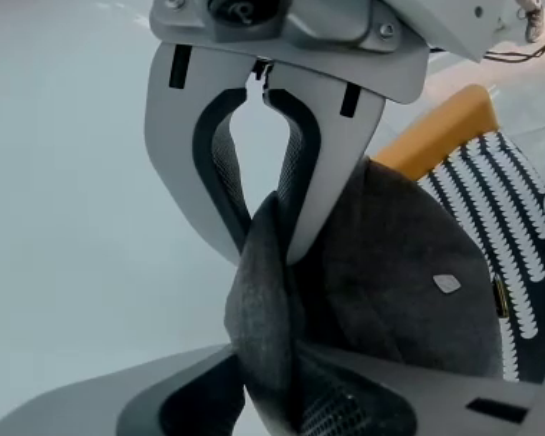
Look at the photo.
I'm trying to figure out if the spot at pixel (224, 273) or the spot at pixel (334, 131) is closer to the camera. Which? Answer in a sentence.
Checking the spot at pixel (224, 273) against the spot at pixel (334, 131), the one with less depth is the spot at pixel (334, 131).
In this picture, how far from the camera is the spot at pixel (297, 187)? Use a full sentence.
The distance from the camera to the spot at pixel (297, 187) comes out to 3.9 inches.
How far is it from the spot at pixel (329, 195) over to the spot at pixel (297, 187)? Answer in a sentence.
The Euclidean distance from the spot at pixel (329, 195) to the spot at pixel (297, 187) measures 0.6 inches.
camera distance: the spot at pixel (230, 72) less than the spot at pixel (329, 195)?
Yep.
